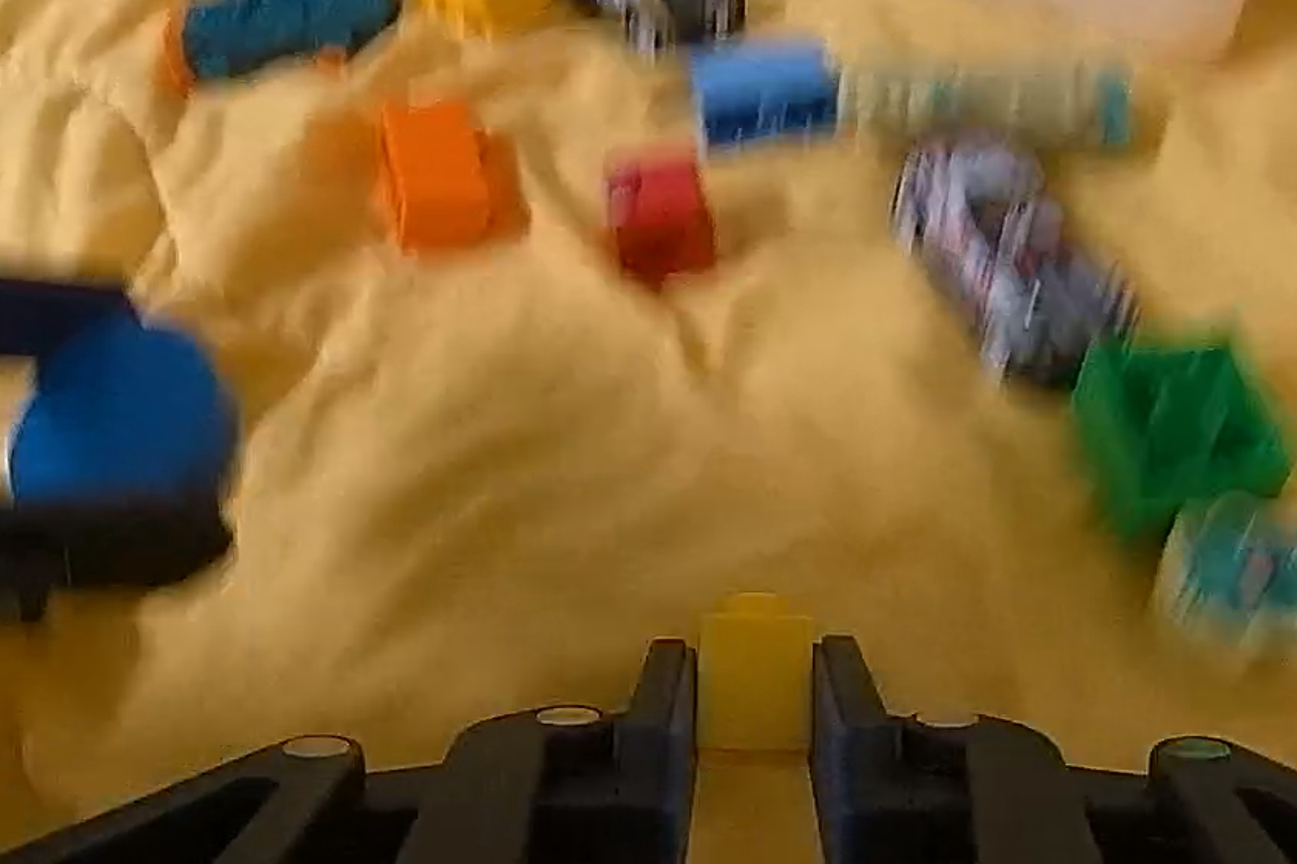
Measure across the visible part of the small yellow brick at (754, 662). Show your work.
True span ≈ 2.0 cm
Edges: (749, 757), (758, 594)
Span in the image = √((758 − 749)² + (757 − 594)²) = 163 px
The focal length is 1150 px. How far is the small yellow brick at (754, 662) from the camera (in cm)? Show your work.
Distance from the camera = focal length × true span ÷ span in the image = 1150 × 2.0 ÷ 163 = 14.1 cm
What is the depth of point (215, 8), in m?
0.267
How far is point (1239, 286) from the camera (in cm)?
22.6
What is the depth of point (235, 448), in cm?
15.7
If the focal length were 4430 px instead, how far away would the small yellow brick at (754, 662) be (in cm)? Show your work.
Distance from the camera = focal length × true span ÷ span in the image = 4430 × 2.0 ÷ 163 = 54.4 cm
